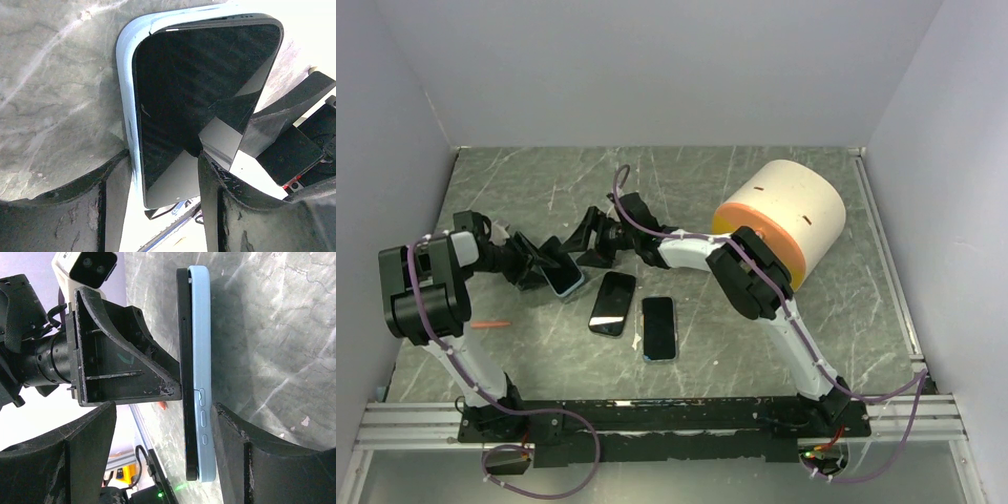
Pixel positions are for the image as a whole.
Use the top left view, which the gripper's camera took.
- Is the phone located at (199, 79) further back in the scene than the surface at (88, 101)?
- yep
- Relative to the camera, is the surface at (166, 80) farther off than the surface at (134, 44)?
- yep
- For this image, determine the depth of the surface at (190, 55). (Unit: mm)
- 108 millimeters
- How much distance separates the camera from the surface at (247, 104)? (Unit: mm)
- 158 millimeters
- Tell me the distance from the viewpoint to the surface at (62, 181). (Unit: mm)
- 122 millimeters
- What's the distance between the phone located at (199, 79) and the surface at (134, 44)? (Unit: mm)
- 45 millimeters
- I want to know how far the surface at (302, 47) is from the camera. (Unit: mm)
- 314 millimeters
